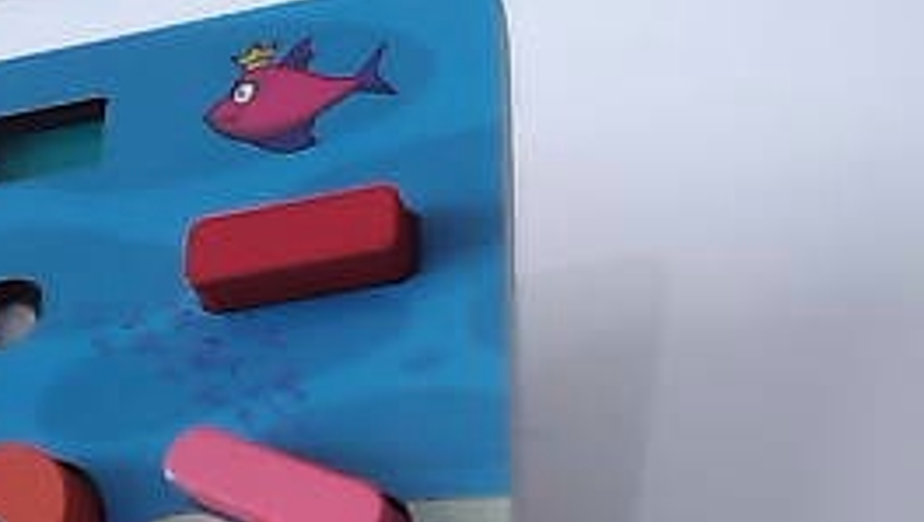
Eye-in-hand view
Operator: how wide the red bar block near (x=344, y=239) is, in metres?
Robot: About 0.014 m.
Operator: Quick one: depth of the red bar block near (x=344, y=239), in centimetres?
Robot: About 22.2 cm.
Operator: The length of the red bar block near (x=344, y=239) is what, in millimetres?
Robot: About 33 mm.
